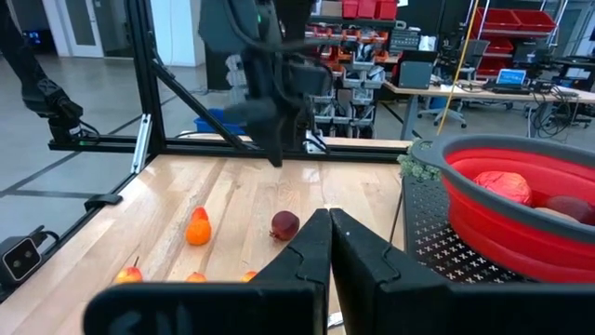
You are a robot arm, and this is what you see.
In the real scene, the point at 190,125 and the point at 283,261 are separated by 3.42 metres, point to point.
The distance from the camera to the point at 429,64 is 2.22 metres.
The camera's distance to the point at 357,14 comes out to 2.18 metres.
